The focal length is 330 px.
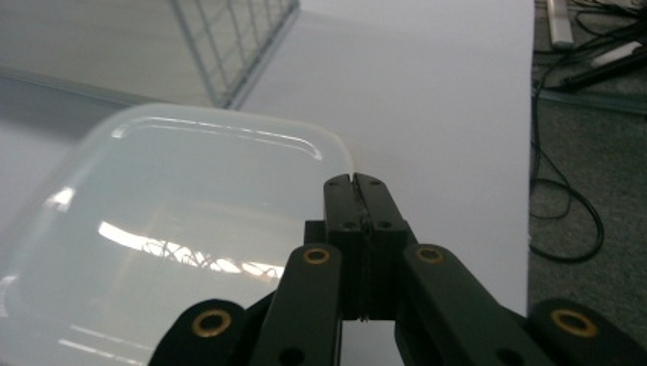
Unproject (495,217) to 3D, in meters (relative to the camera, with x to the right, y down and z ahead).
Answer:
(0.099, 0.020, 0.190)

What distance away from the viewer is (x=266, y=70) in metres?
0.27

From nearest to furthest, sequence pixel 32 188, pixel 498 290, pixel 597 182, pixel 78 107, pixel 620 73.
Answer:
pixel 498 290 → pixel 32 188 → pixel 78 107 → pixel 597 182 → pixel 620 73

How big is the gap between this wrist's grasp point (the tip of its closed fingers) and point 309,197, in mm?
85

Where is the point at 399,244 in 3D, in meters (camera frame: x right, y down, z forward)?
(0.018, 0.015, 0.079)

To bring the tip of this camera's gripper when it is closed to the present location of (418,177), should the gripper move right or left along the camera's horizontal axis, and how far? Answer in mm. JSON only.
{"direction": "right", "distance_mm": 51}

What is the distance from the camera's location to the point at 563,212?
0.91m

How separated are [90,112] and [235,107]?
0.384ft

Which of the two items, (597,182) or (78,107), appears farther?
(597,182)

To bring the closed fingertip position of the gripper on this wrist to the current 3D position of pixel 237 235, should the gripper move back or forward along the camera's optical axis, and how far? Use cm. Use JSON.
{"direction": "forward", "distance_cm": 7.7}

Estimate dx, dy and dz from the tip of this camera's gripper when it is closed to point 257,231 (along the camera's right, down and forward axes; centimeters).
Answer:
(-4.6, 2.1, 7.8)

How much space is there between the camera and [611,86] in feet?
3.77

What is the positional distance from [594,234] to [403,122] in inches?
37.02

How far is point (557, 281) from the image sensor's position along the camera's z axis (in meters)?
0.81

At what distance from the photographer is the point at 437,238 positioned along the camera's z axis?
18.4cm

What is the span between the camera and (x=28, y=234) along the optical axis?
194 mm

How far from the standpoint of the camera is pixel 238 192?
19.8cm

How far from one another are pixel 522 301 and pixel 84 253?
0.24 metres

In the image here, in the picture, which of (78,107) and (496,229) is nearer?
(496,229)

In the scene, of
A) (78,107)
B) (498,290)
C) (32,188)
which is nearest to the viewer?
(498,290)

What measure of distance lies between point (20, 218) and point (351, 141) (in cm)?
21.3

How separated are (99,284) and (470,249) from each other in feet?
0.66

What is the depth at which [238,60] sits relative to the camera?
25.4 centimetres

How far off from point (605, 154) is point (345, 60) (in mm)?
1130

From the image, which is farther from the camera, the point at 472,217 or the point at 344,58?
the point at 344,58

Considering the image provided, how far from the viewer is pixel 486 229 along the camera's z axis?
186mm

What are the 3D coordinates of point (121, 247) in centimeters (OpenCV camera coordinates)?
(-11.5, 3.7, 18.8)
